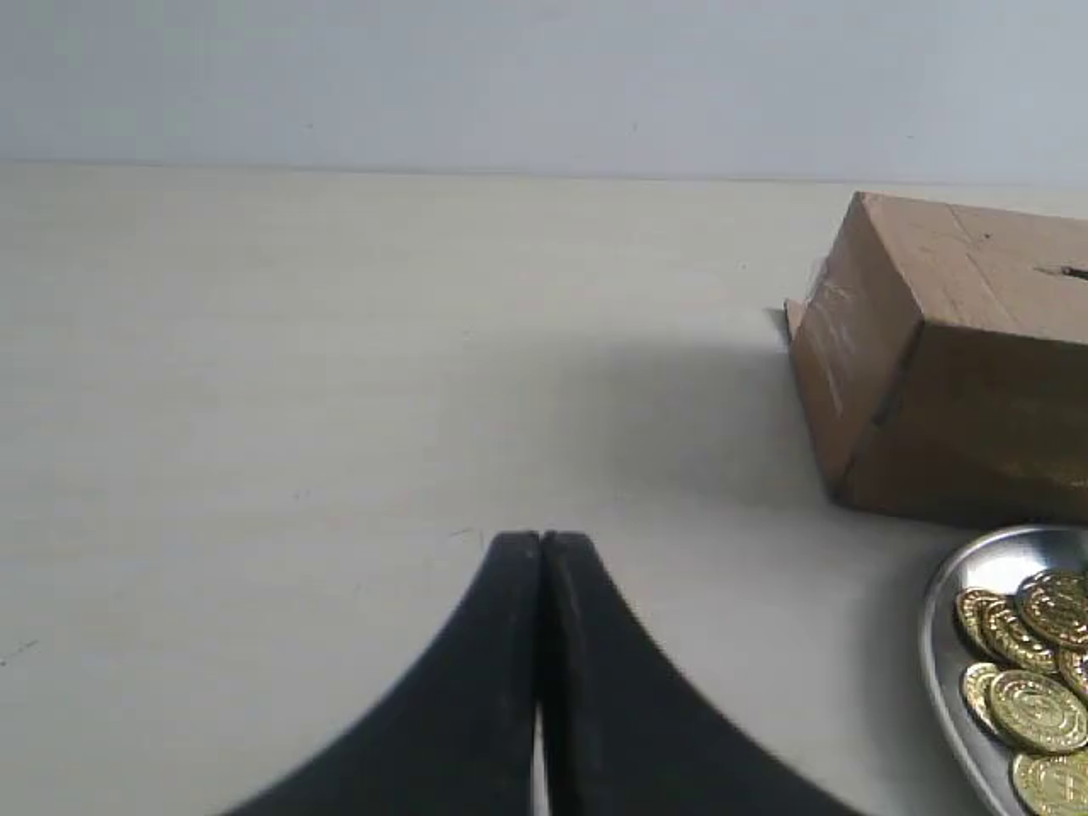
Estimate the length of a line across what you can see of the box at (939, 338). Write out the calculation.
True span ≈ 15.7 cm
Edge pixels: (939, 203), (939, 521)
Span in the image = 521 - 203 = 318 px
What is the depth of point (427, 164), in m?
0.65
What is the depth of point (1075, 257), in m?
0.39
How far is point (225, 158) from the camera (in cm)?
62.6
